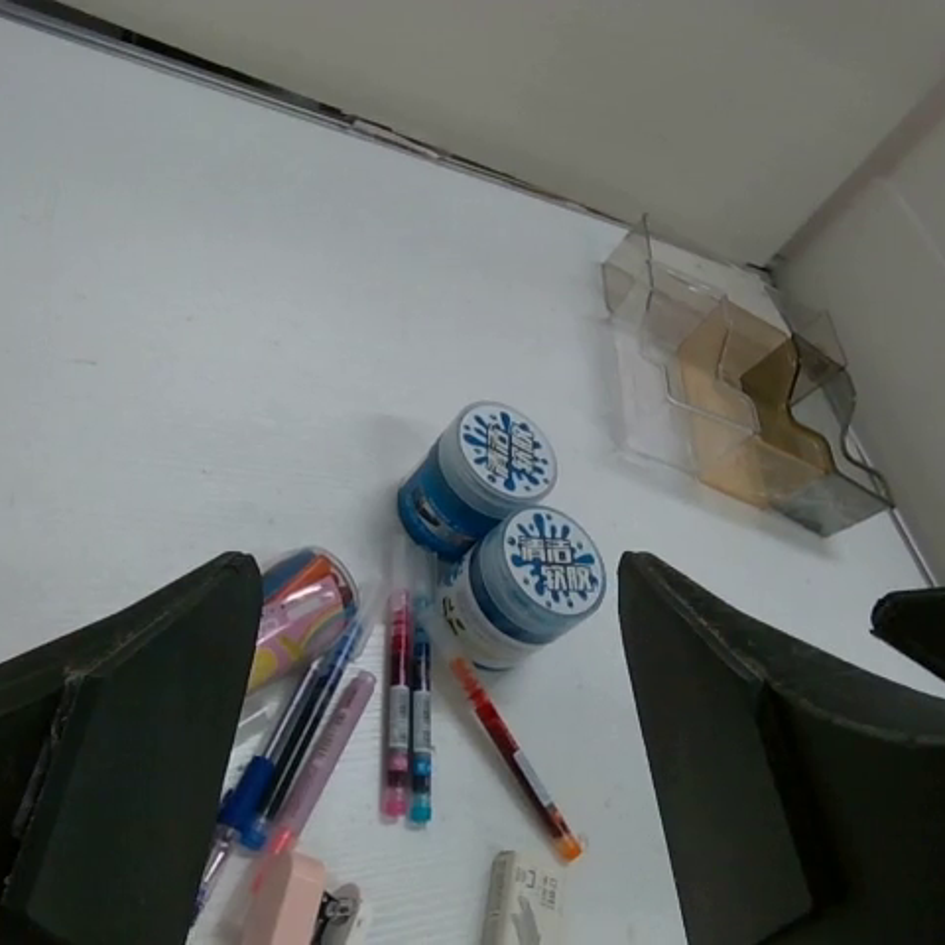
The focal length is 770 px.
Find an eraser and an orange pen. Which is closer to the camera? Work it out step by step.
Eraser: at (526, 902), depth ~ 33.6 cm
Orange pen: at (510, 758), depth ~ 37.8 cm
Compare the depths: 33.6 < 37.8
Answer: eraser
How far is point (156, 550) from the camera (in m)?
0.35
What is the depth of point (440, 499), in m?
0.41
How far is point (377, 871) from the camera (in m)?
0.33
